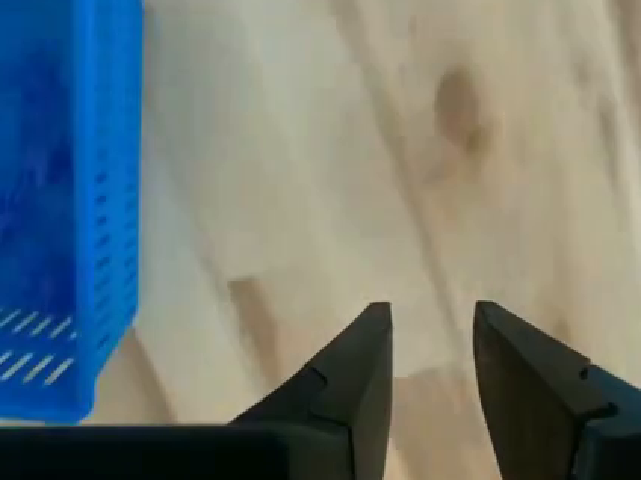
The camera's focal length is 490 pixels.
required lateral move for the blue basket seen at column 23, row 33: left
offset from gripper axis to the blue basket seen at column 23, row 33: 5.7 inches left, 2.5 inches up
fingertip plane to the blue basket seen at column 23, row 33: 3.8 inches
